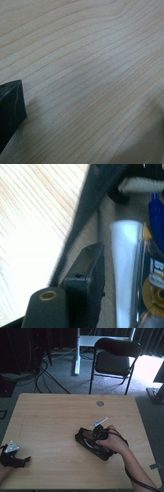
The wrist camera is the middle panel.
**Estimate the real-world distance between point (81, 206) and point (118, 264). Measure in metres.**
They're about 0.052 m apart.

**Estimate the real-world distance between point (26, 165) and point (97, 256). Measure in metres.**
They're about 0.168 m apart.

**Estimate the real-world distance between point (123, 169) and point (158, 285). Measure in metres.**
They're about 0.078 m apart.

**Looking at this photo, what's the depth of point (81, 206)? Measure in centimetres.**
About 12.3 cm from the camera.

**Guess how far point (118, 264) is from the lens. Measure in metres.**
Estimated at 0.151 m.

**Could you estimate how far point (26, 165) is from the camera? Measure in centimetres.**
Point (26, 165) sits about 22.5 cm away.

